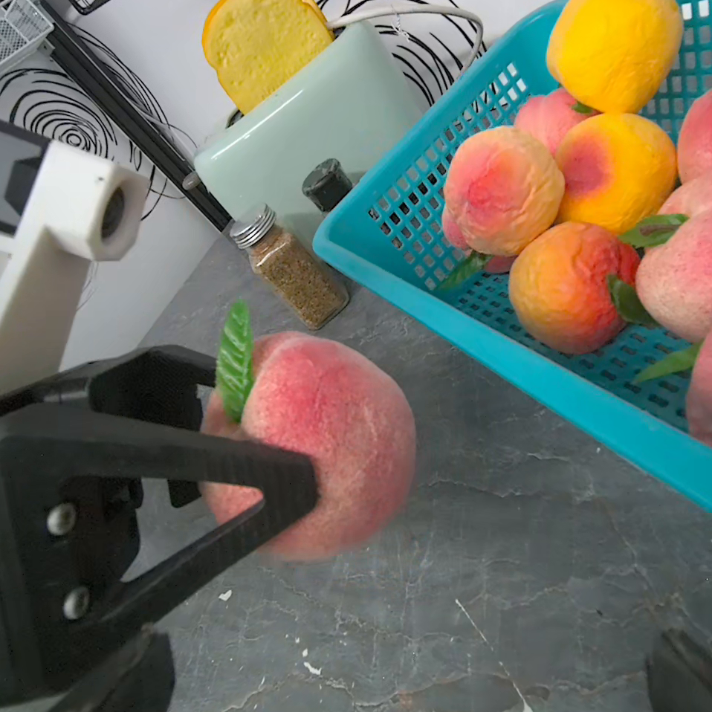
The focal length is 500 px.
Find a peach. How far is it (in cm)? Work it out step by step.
Position in the image: (331, 445)
Endpoints: (264, 337), (369, 537)
Apparent size = sqrt((369 - 264)**2 + (537 - 337)**2) = 226 px
Actual size ~ 7.0 cm
Distance = focal length * actual size / apparent size = 500 * 7.0 / 226 = 15.5 cm
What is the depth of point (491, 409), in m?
0.310
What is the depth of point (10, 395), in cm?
15.9
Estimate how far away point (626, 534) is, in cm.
22.4
